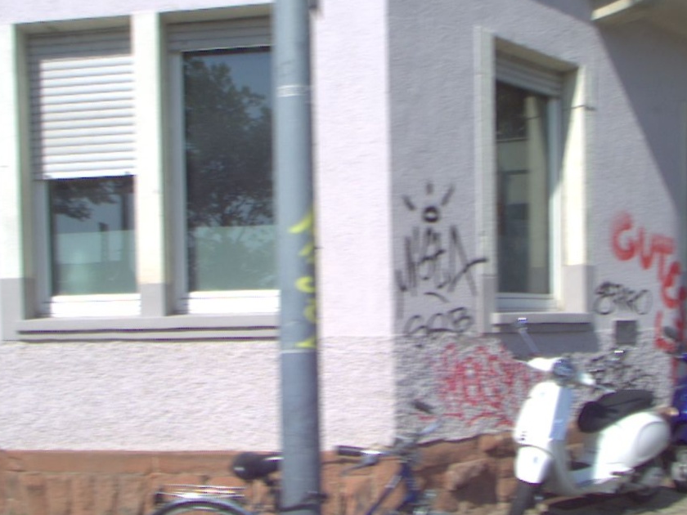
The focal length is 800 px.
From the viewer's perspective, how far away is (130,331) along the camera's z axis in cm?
558

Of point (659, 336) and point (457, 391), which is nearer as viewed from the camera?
point (457, 391)

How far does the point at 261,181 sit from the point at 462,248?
583 centimetres

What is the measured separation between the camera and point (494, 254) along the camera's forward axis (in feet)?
20.0

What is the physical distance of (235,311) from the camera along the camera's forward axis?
5.77 meters

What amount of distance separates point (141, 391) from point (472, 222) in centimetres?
266

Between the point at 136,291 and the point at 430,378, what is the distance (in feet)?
7.27

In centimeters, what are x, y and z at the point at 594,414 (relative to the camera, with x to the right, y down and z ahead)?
(179, 108, 569)

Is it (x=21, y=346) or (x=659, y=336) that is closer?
(x=21, y=346)

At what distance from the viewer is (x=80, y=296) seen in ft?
19.5

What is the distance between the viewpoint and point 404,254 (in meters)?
5.47

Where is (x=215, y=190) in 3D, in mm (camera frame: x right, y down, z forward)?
(-2186, -1064, 13839)

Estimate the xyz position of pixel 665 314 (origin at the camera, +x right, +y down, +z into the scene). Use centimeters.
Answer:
(309, 54, 779)

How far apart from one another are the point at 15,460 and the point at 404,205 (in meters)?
3.28

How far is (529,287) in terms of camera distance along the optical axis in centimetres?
690

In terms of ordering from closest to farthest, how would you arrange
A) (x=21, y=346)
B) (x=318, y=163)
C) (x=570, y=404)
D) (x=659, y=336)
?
1. (x=318, y=163)
2. (x=570, y=404)
3. (x=21, y=346)
4. (x=659, y=336)

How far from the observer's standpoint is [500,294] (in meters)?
6.15

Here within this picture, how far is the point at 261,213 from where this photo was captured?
1122 centimetres

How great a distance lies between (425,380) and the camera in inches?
217

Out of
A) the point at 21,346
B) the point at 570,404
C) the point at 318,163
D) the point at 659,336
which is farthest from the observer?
the point at 659,336

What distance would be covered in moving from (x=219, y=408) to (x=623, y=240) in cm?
399

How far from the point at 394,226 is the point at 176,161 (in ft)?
5.46

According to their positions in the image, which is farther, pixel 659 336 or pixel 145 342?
pixel 659 336
